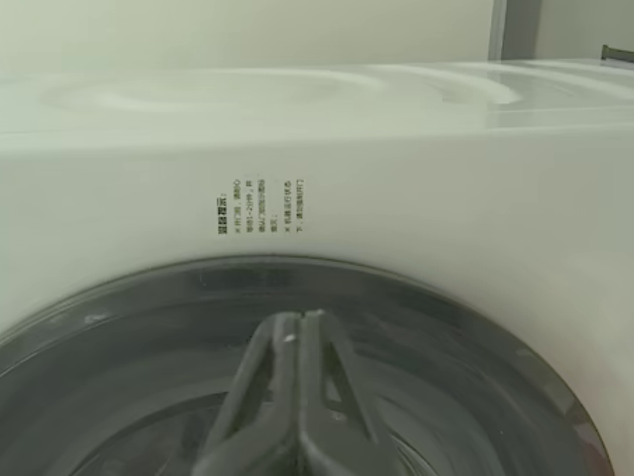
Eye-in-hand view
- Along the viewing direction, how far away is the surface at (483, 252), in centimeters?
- 40.4 centimeters.
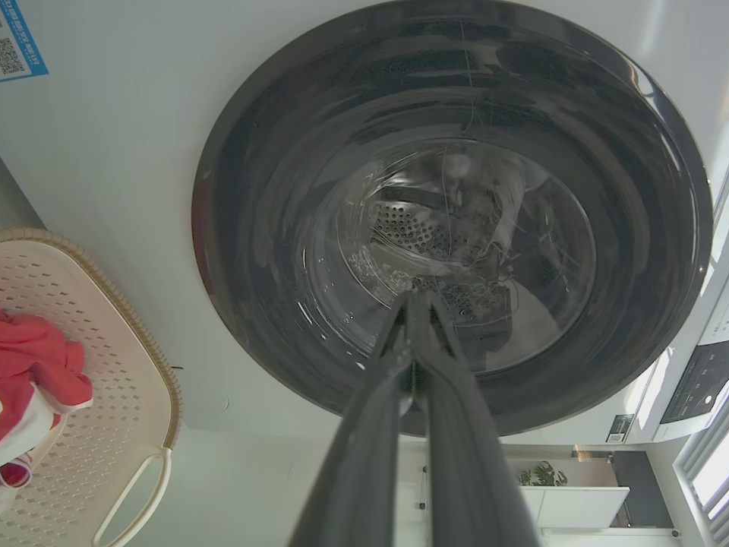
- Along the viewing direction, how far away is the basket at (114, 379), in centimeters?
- 44.9 centimeters.
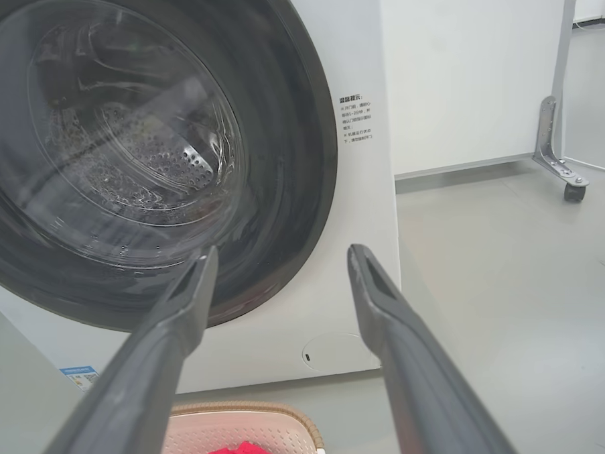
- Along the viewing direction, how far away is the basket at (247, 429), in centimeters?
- 44.7 centimeters.
